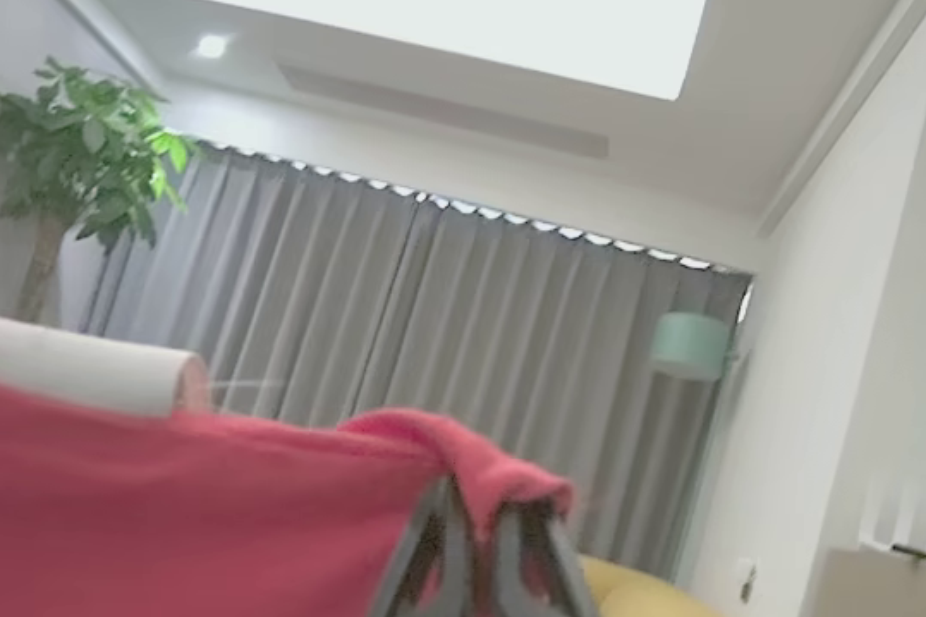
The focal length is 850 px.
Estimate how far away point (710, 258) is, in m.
3.767
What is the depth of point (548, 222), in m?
3.858
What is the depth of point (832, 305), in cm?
220.2
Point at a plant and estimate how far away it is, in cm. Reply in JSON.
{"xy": [81, 136], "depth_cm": 311.1}
